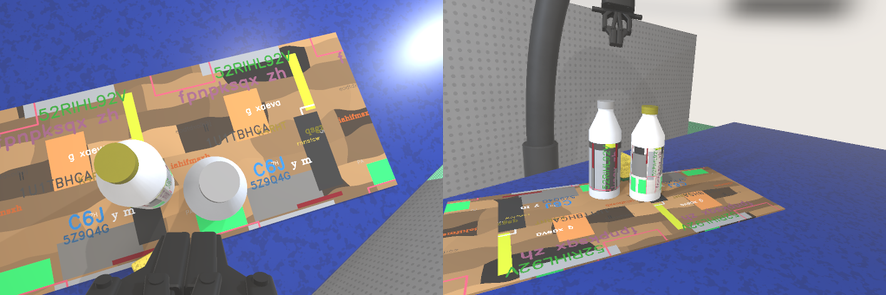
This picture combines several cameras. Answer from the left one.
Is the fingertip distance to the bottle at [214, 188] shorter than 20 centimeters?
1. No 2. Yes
2. Yes
